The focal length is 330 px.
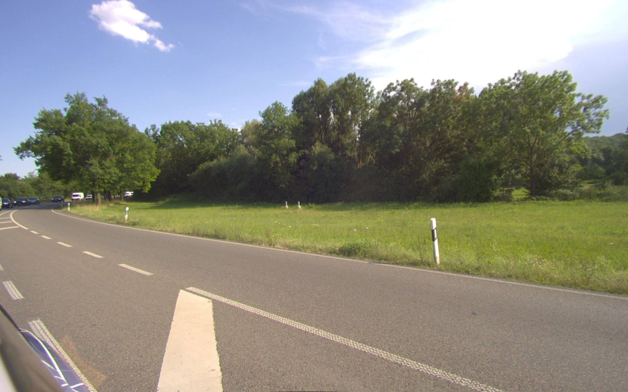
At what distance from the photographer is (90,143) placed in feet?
157

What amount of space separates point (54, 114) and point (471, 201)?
5214cm

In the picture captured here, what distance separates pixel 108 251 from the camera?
922 cm

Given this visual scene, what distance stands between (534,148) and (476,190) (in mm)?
7921

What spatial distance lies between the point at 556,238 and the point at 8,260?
627 inches

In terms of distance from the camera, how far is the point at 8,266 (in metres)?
7.29

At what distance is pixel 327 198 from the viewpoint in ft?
151

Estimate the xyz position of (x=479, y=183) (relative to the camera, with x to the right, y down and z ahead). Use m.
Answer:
(18.23, -1.24, 34.98)

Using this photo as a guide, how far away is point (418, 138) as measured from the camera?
41559 millimetres

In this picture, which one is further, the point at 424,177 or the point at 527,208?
the point at 424,177

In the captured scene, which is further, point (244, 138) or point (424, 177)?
point (244, 138)

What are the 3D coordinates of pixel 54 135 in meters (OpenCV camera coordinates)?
(-35.17, -7.95, 45.15)

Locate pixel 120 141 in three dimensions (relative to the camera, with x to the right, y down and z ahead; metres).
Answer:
(-28.31, -7.72, 49.02)

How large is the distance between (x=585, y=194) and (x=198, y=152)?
65862 mm

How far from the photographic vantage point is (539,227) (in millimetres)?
14918

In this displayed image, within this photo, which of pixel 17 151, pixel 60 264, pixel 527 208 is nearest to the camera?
pixel 60 264

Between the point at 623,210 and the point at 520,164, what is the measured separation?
15.0 m

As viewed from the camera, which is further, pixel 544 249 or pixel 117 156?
pixel 117 156

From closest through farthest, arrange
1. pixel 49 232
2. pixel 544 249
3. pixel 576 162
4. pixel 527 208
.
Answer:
pixel 544 249, pixel 49 232, pixel 527 208, pixel 576 162

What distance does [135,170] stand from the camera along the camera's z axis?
49576 millimetres

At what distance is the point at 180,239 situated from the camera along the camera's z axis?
1224cm

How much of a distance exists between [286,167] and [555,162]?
32902mm

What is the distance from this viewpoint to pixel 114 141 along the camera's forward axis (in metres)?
45.4
